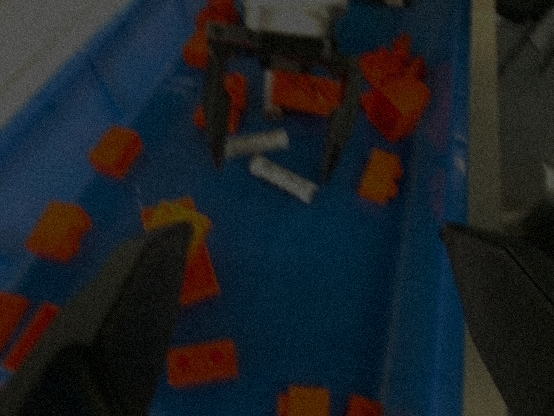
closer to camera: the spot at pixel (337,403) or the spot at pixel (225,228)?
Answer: the spot at pixel (337,403)
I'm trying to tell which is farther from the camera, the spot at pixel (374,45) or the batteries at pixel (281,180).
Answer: the spot at pixel (374,45)
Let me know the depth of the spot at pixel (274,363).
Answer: 0.183 m
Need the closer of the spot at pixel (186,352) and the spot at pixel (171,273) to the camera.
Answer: the spot at pixel (171,273)
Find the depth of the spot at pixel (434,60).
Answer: 0.269 m
